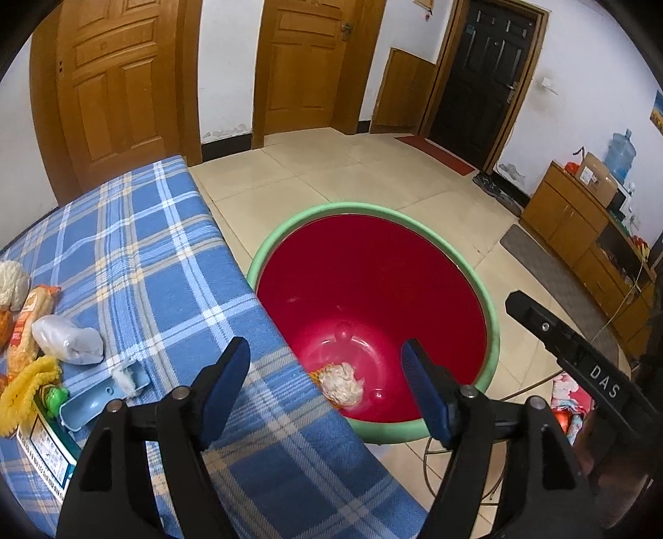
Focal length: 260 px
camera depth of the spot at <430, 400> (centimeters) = 7.8
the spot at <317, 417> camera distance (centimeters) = 12.9
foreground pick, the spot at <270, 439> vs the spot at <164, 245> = spot at <270, 439>
